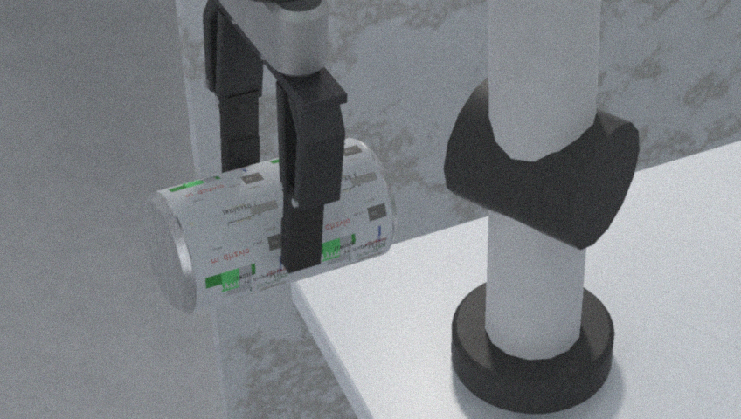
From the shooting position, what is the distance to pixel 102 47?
3.108 m

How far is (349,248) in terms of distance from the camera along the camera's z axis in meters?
0.941

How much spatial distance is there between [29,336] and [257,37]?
180.7cm

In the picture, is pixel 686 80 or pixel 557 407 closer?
pixel 557 407

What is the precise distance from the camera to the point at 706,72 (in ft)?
5.872

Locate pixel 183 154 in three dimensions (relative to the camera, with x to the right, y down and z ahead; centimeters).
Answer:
(-30.2, -8.9, 288.6)

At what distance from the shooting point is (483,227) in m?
1.467

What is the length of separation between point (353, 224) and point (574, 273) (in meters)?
0.363

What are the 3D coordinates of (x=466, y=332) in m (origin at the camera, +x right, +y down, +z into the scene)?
(0.071, 0.091, 1.329)

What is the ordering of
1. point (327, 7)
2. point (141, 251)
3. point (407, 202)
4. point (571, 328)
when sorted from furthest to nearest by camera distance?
point (141, 251) → point (407, 202) → point (571, 328) → point (327, 7)

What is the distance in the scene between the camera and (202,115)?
157.1 cm

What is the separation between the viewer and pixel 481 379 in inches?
51.40

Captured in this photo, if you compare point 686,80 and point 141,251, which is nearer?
point 686,80

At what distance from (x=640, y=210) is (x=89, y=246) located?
4.617 ft

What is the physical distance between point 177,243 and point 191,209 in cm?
2.0

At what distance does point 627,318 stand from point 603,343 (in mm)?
75

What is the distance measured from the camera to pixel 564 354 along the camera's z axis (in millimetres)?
1310

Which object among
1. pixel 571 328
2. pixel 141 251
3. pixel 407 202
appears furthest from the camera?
pixel 141 251

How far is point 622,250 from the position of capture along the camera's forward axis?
1.443 metres

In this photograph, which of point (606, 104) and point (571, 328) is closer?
point (571, 328)

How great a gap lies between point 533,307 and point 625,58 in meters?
0.526

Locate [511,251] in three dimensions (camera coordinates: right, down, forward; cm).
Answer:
(9.8, 2.9, 124.4)

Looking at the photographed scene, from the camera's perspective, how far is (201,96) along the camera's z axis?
1558 mm
